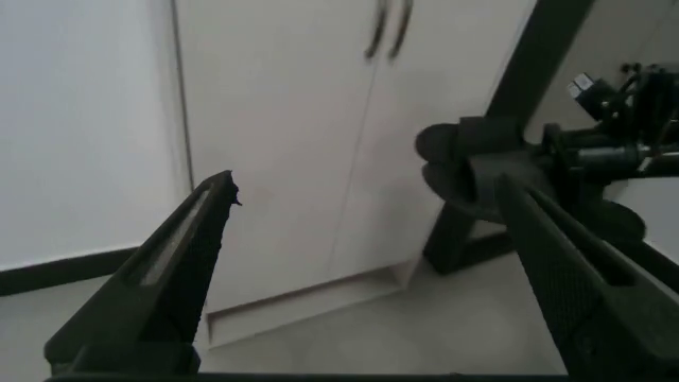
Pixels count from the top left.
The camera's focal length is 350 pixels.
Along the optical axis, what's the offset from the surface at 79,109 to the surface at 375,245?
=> roughly 5.7 in
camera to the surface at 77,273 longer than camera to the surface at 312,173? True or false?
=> true
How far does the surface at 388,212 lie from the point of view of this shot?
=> roughly 23.2 in
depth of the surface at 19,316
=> roughly 23.7 in
